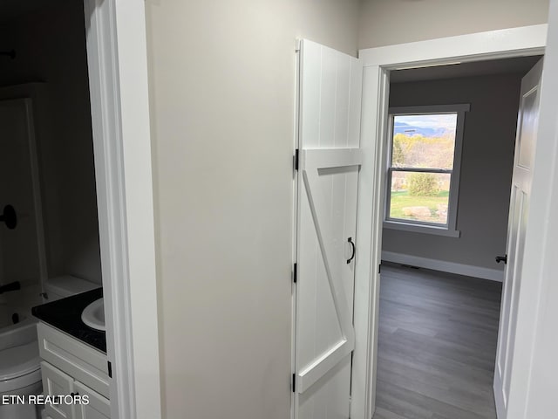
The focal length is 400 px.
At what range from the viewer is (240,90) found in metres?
1.50

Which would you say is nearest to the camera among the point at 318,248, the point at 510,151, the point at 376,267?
the point at 318,248

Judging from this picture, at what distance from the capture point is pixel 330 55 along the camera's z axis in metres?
1.94

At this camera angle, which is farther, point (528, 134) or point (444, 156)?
point (444, 156)

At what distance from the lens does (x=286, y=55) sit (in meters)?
1.71

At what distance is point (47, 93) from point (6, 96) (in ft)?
1.35

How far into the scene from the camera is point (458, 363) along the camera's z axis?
328 centimetres

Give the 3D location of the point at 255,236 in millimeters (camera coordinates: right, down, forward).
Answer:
(-97, 112, 1667)

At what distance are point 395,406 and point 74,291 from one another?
223 cm

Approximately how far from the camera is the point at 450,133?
5.36 meters

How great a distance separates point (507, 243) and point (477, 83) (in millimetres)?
3051

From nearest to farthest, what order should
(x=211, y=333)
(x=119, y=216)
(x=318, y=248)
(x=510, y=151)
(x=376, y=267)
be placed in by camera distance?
(x=119, y=216) → (x=211, y=333) → (x=318, y=248) → (x=376, y=267) → (x=510, y=151)

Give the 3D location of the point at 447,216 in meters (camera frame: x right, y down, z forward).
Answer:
(2.32, 0.09, 5.47)

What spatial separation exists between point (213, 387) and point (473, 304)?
3795 millimetres

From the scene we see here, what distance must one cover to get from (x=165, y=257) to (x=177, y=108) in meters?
0.48

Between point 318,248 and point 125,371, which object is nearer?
point 125,371

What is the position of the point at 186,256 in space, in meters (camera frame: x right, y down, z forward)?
(-0.32, 0.16, 1.36)

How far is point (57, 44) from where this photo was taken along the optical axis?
2217 mm

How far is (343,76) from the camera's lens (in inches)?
81.0

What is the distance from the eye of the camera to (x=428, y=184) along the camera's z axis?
5613 mm

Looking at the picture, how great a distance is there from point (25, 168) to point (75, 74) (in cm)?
79

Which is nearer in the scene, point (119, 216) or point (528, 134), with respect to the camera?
point (119, 216)

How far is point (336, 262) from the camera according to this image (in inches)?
86.9
